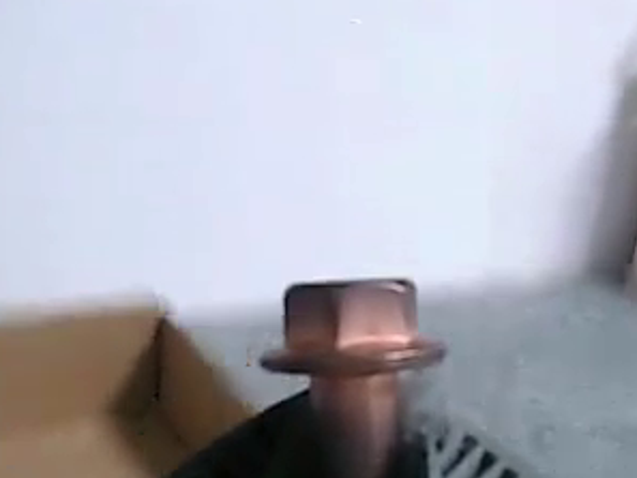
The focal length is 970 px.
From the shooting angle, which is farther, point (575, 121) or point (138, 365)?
point (575, 121)

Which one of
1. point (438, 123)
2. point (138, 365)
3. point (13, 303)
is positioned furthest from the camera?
point (438, 123)

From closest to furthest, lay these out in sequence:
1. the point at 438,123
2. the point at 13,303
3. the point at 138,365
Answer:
the point at 138,365 → the point at 13,303 → the point at 438,123

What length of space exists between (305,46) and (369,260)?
133 millimetres

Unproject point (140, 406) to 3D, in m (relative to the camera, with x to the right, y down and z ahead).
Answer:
(-0.076, 0.072, 0.418)

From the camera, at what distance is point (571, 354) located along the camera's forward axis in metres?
0.527

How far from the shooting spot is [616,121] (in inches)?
24.39

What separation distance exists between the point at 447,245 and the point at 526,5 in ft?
0.485

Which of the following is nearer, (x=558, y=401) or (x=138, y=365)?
(x=138, y=365)

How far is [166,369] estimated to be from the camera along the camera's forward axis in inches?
15.91

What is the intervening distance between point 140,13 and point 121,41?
1.6 cm

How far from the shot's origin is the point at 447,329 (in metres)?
0.542

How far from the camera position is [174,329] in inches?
15.59

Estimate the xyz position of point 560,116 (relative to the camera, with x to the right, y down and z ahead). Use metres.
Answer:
(0.151, -0.076, 0.595)

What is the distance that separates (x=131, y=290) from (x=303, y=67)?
0.144m

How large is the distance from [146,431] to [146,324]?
45 mm

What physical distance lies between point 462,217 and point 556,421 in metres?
0.165

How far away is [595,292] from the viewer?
62.1cm

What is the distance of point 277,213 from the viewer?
52.3 cm

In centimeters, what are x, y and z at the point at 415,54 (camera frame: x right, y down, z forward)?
(5.3, -10.1, 53.0)

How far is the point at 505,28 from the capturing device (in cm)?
55.3

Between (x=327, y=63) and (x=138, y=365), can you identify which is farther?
(x=327, y=63)

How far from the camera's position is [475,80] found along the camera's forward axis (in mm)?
555
